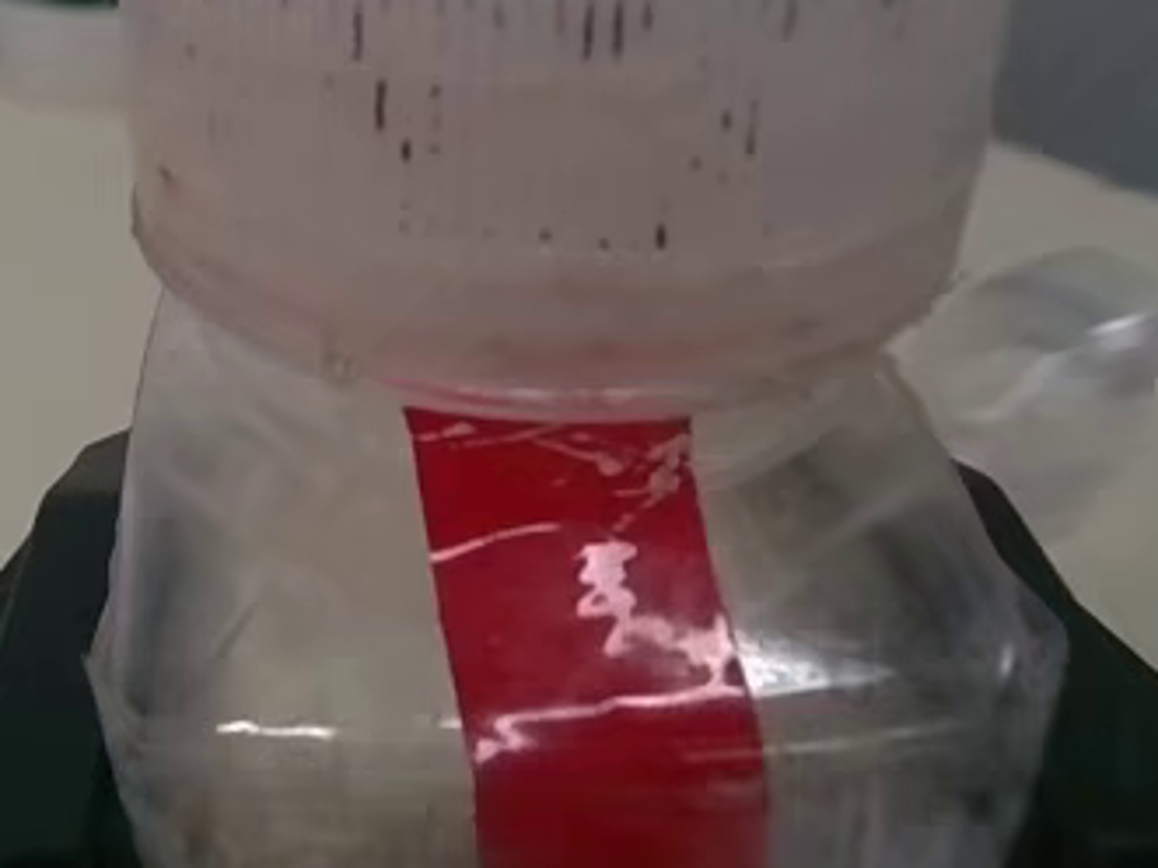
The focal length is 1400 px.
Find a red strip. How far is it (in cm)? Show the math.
Position in the image: (585, 621)
Endpoints: (475, 799), (760, 762)
Span in the image = sqrt((760 - 475)^2 + (799 - 762)^2) = 287 px
Physical span: about 1.2 cm
Depth = focal length * physical span / span in the image = 1400 * 1.2 / 287 = 5.9 cm
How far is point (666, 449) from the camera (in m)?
0.064
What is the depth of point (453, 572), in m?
0.061
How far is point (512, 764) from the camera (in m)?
0.056
